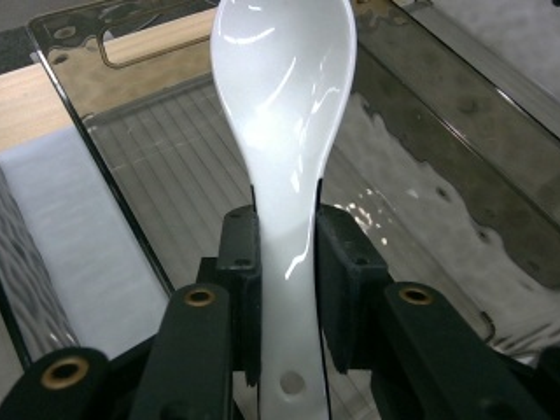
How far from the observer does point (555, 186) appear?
0.670 feet

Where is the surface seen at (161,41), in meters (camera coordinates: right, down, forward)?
(-0.079, -0.112, 0.247)

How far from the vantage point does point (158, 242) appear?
0.21 meters

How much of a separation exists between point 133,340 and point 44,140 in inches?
5.80

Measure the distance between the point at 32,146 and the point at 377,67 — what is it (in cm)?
21.8

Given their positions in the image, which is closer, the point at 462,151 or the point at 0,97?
the point at 462,151

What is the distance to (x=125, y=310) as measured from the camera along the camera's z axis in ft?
0.64

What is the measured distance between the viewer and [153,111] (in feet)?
0.86

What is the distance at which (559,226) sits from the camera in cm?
16.7

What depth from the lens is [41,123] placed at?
258 millimetres

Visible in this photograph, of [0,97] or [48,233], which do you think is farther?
[0,97]

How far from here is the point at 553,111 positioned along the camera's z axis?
0.32 m

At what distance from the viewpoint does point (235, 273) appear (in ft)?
0.25

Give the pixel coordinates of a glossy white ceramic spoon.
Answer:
(286, 114)

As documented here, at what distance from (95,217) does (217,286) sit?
0.18 metres

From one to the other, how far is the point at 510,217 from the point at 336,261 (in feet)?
0.45

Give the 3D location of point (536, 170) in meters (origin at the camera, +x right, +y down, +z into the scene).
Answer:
(0.134, -0.021, 0.208)

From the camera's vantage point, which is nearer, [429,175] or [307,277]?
[307,277]
